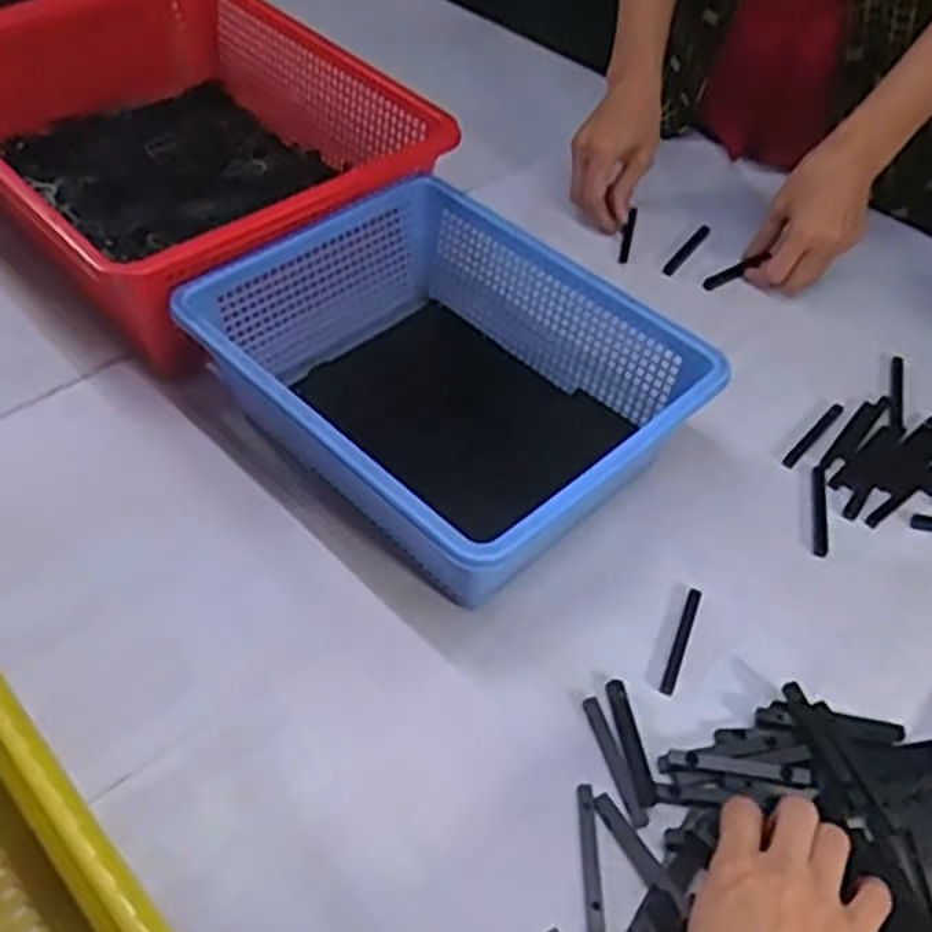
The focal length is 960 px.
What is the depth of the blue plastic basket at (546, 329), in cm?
65.2
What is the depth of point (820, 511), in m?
0.657
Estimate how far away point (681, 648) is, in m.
0.588
